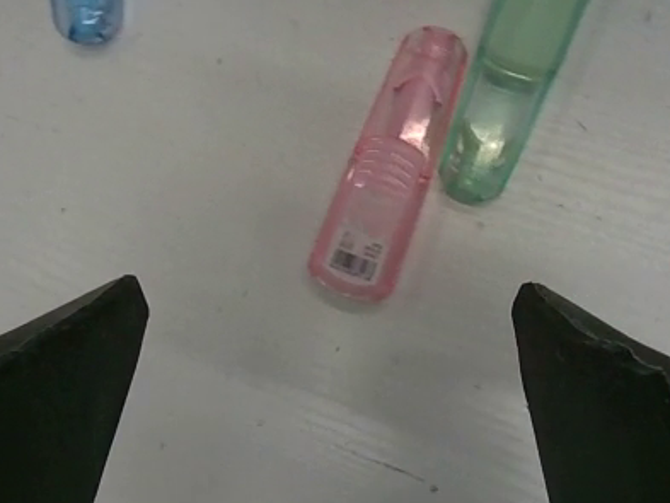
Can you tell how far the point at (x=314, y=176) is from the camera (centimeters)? Roughly 21.4 centimeters
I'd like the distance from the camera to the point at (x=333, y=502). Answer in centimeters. Roughly 21.7 centimeters
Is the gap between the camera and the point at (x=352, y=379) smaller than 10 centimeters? No
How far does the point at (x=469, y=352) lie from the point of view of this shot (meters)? Roughly 0.207 meters
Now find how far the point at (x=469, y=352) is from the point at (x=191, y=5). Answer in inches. Roughly 5.7 inches
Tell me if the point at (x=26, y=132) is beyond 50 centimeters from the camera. No
